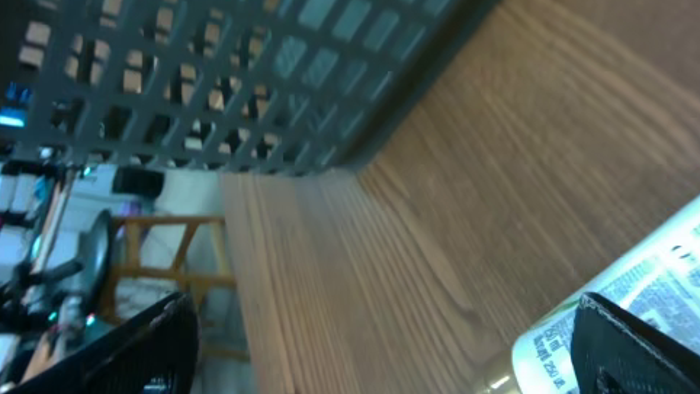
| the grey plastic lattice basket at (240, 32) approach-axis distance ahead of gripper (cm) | 17.2 |
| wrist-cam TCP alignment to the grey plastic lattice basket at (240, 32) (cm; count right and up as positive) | -7.5, 2.3 |
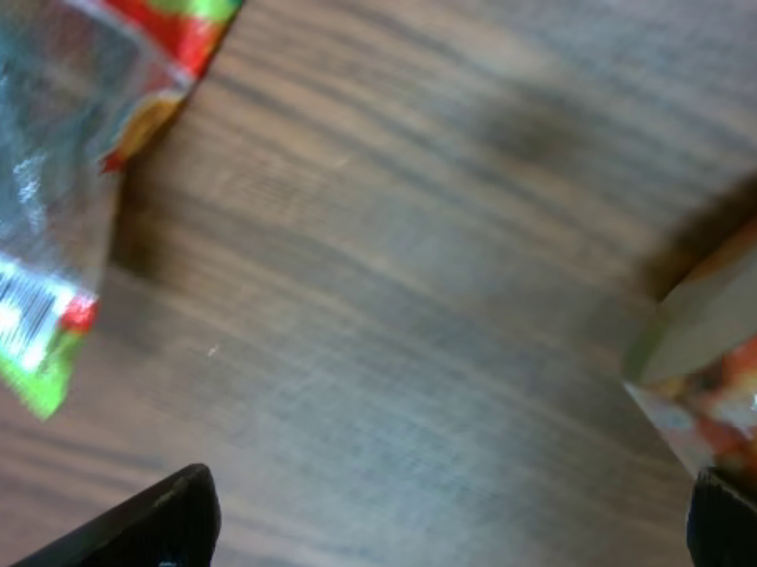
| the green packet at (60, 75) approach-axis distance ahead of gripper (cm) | 5.0 |
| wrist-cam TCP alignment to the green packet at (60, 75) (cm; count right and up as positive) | -8.3, 6.7 |
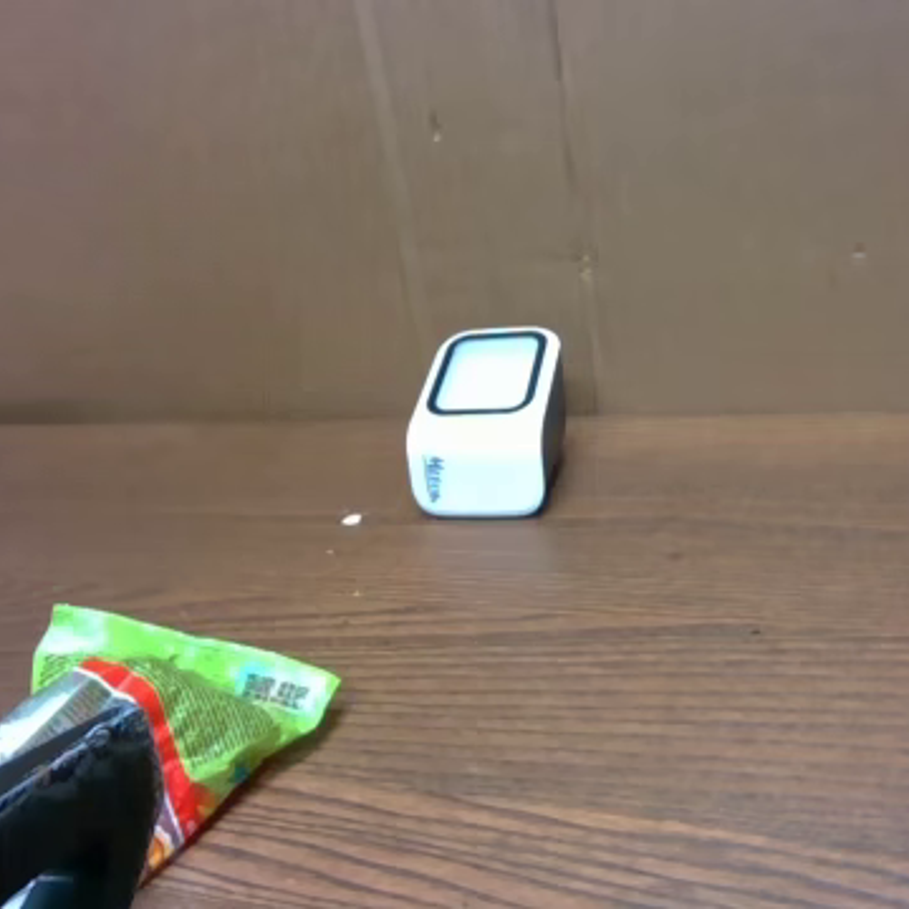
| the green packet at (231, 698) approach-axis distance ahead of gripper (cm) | 20.7 |
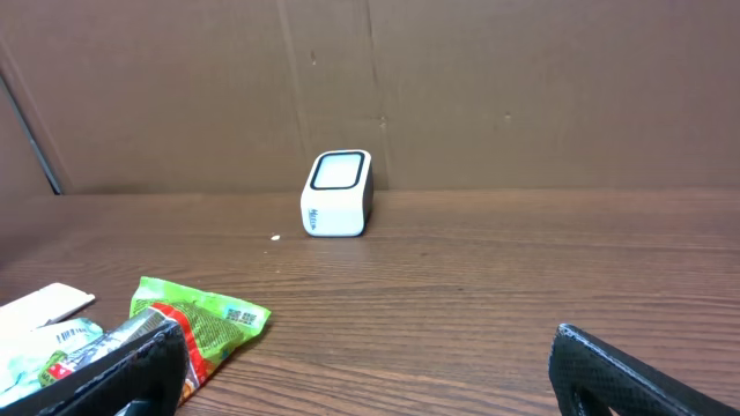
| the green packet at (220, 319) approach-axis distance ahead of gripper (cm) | 20.8 |
